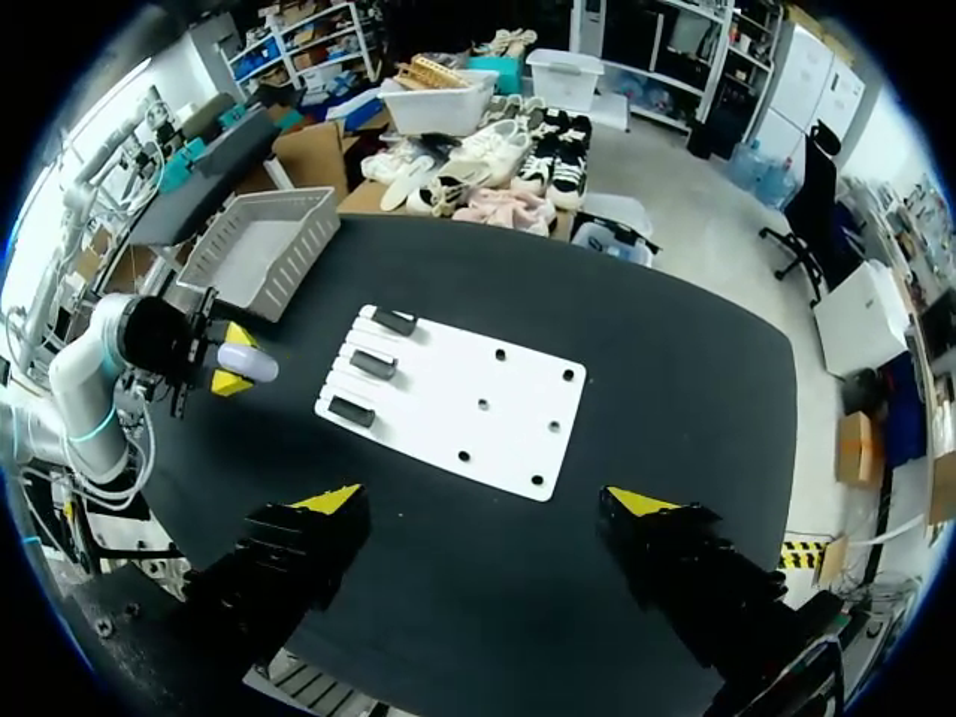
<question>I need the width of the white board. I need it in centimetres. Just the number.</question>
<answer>15.9</answer>
